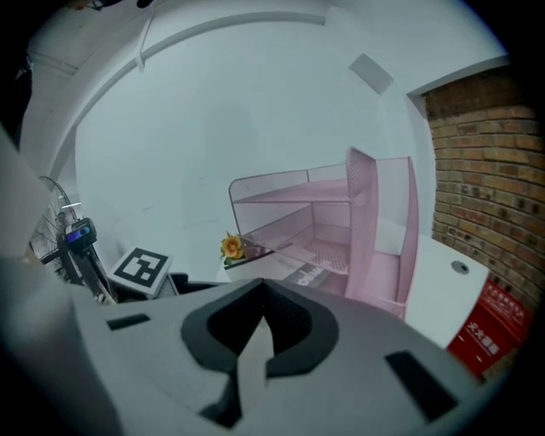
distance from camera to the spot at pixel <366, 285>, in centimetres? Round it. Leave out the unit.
23
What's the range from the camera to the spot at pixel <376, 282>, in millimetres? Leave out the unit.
231
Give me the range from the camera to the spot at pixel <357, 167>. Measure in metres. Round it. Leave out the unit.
0.11
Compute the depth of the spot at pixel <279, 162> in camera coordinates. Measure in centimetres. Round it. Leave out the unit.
52
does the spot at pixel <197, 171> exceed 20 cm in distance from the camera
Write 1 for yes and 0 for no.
1
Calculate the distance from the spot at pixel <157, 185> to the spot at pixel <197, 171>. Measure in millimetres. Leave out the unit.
243
